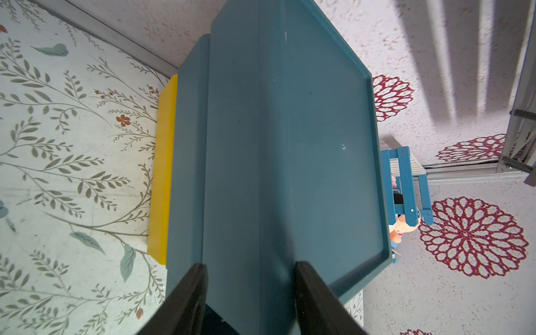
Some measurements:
Operator: Along the approach vector, what's the offset from the TCP to the yellow block at 160,247, in millimeters?
Robot: 72 millimetres
Operator: Quick one: lateral offset from the jaws to the yellow block at 160,247, in millimeters?
Robot: left by 94 millimetres
